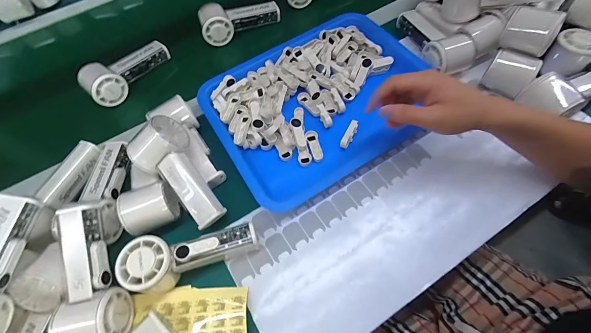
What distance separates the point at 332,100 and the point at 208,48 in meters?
0.278

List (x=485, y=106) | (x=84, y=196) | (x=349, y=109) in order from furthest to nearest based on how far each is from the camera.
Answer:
(x=349, y=109) → (x=84, y=196) → (x=485, y=106)

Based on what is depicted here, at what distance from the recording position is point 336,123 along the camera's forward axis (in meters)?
0.449

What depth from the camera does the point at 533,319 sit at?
43.3 centimetres

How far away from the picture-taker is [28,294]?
321 millimetres

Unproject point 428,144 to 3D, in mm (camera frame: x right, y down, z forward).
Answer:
(193, -32, 423)

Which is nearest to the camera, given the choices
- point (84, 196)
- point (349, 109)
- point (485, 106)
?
point (485, 106)

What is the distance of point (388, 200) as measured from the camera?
393mm

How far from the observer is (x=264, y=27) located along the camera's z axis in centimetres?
59.6

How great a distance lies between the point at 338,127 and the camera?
447mm

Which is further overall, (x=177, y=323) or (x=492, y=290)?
(x=492, y=290)

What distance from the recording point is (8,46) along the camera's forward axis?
2.242ft

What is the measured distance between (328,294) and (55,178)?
395mm

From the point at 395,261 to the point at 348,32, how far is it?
39.0 centimetres

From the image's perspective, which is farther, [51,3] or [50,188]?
[51,3]

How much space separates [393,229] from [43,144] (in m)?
0.830

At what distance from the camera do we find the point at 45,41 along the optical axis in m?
0.732

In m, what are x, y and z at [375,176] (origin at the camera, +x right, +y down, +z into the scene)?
(0.113, 0.014, 0.409)

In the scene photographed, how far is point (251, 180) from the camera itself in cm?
38.9

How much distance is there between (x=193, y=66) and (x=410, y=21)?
0.416 metres

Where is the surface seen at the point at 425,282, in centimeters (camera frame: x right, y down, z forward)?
(15.4, 13.7, 34.4)

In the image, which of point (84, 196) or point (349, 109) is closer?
point (84, 196)

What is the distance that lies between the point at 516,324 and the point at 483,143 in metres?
0.277
